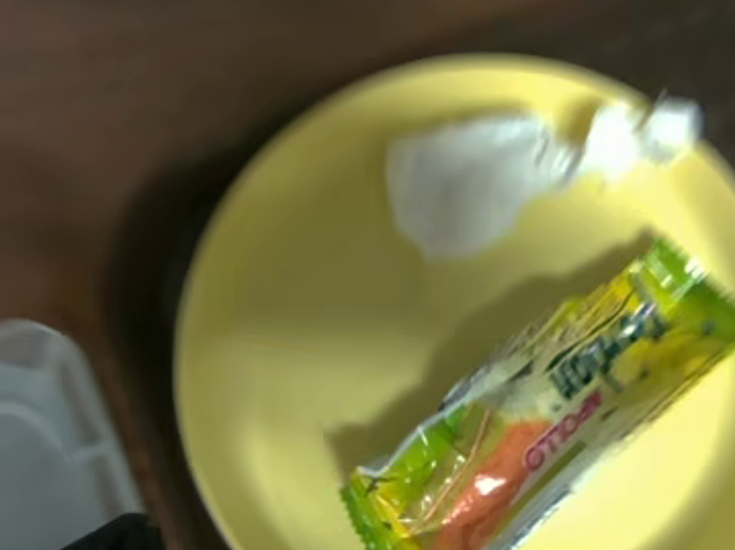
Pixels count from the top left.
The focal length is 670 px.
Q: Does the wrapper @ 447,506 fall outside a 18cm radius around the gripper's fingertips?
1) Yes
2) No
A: 2) No
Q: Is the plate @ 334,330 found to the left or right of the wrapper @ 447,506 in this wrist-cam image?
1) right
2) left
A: 2) left
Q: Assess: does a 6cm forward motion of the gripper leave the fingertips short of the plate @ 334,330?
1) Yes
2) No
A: 1) Yes
